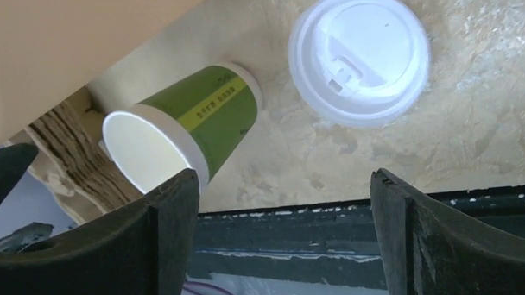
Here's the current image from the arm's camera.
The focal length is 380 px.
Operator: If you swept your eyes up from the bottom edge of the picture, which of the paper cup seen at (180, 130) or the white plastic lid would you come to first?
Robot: the paper cup
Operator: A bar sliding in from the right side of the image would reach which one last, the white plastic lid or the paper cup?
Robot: the paper cup
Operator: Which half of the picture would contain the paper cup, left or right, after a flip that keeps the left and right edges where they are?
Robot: left
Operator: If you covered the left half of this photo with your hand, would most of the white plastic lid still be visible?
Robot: yes
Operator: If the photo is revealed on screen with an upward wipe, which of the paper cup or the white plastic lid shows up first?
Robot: the paper cup
